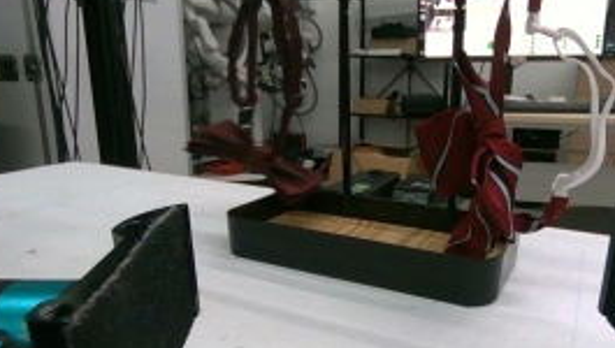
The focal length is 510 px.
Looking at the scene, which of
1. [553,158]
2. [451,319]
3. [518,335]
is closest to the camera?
[518,335]

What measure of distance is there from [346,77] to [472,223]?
5.94 inches

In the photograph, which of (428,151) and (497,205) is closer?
(497,205)

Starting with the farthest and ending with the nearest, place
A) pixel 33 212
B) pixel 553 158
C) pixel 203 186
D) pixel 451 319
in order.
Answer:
1. pixel 553 158
2. pixel 203 186
3. pixel 33 212
4. pixel 451 319

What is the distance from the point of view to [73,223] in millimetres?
456

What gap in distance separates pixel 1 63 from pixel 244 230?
225.8cm

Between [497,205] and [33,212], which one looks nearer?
[497,205]

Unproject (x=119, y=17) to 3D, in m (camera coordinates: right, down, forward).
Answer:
(-0.523, -0.437, 1.492)

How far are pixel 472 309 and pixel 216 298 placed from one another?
0.492 ft

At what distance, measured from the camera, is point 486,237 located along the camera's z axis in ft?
1.022

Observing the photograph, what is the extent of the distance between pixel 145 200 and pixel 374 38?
2.895 m

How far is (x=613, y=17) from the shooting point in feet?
5.225

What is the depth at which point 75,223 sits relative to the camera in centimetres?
45.6

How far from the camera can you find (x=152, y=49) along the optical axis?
2465 millimetres

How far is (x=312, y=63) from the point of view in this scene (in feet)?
11.241

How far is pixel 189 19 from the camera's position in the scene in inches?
111.00

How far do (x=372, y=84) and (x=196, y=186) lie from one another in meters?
2.978

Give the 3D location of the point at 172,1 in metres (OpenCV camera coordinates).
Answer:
(-0.640, -0.826, 2.543)

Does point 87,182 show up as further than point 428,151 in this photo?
Yes

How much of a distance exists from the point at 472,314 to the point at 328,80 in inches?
126.99

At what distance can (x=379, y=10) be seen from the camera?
3.193 m

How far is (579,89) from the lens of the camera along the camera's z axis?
224.7 cm

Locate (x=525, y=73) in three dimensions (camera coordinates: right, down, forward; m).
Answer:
(1.224, -0.564, 2.781)
